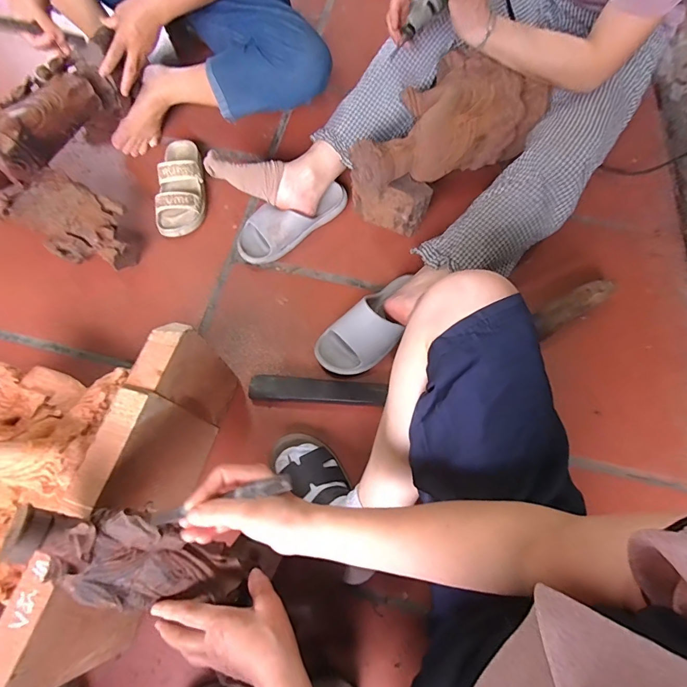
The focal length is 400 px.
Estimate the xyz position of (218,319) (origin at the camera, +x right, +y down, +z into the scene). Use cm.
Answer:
(-23.7, -4.6, 76.1)

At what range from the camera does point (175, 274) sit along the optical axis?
2.695ft

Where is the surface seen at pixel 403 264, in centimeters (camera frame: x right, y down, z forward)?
(12.2, -16.1, 82.3)

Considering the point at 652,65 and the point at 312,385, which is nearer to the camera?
the point at 312,385

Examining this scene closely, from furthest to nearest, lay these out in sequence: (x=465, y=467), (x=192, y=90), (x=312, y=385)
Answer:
1. (x=192, y=90)
2. (x=312, y=385)
3. (x=465, y=467)

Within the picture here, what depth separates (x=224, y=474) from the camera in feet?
1.323

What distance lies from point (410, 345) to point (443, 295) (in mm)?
69

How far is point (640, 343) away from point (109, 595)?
89.2cm

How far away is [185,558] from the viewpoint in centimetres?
43.4

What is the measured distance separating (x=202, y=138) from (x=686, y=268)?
1.083 metres

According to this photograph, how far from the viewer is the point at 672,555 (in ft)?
0.523

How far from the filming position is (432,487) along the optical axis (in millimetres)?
439

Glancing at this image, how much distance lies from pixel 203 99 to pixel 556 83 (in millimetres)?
686

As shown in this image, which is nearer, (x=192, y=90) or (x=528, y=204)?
(x=528, y=204)

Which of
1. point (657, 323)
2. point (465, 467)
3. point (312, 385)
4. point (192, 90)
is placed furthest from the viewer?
point (192, 90)

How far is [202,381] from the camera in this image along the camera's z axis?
23.37 inches

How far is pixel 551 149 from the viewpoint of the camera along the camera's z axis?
68.8cm

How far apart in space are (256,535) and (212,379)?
0.300 meters

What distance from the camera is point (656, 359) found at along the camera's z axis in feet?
2.423

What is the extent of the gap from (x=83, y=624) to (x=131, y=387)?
0.271 m

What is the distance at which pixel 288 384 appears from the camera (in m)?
0.687

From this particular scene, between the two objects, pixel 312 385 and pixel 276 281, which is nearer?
pixel 312 385

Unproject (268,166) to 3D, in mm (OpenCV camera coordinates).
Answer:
(-138, -329, 745)
